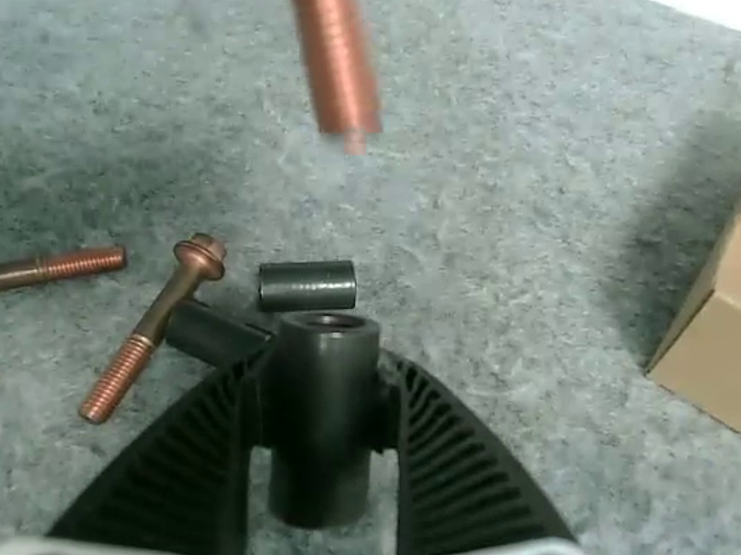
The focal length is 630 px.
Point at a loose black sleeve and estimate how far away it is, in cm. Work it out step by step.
Pixel: (305, 284)
Endpoints: (258, 288), (356, 284)
Span in pixels = √((356 − 258)² + (288 − 284)²) = 98 px
Actual span ≈ 3.5 cm
Distance = focal length × actual span / span in pixels = 630 × 3.5 / 98 = 22.5 cm
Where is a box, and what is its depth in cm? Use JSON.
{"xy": [736, 330], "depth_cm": 18.7}
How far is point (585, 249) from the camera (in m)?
0.26
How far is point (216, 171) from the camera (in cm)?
27.5
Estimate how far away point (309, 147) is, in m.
0.29
